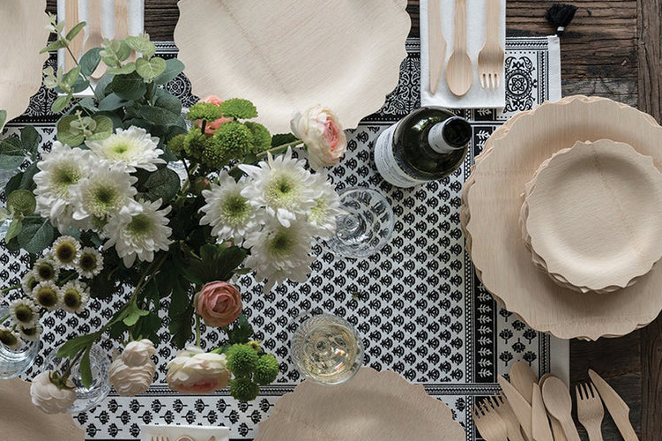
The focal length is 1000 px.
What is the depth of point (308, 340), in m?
1.134
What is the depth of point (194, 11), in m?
1.222
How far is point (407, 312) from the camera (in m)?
1.222
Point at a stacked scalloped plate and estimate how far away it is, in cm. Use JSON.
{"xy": [583, 217], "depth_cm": 116.5}
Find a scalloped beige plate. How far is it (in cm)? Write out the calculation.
Pixel: (509, 242)
Endpoints: (499, 128), (655, 316)
Apparent size = √((655 - 499)² + (316 - 128)²) = 244 px
True size ≈ 28.6 cm
Distance = focal length · true size / apparent size = 1000 · 28.6 / 244 = 117.2 cm
